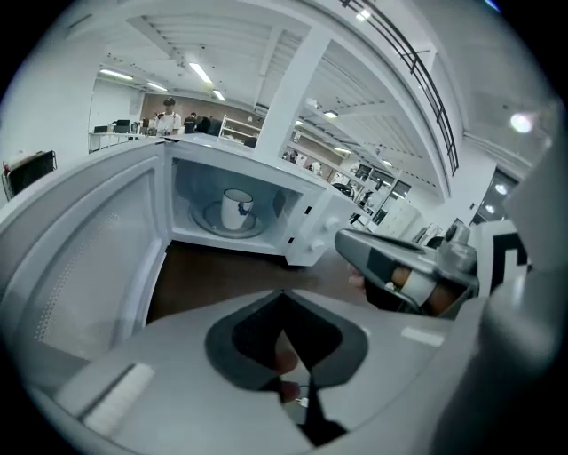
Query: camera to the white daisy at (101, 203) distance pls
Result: Can't see any white daisy.
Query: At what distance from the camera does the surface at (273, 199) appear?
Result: 18 inches.
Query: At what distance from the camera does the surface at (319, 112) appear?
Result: 41 inches.
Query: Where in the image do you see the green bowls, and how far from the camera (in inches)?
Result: Green bowls not visible.
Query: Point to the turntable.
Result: (205, 218)
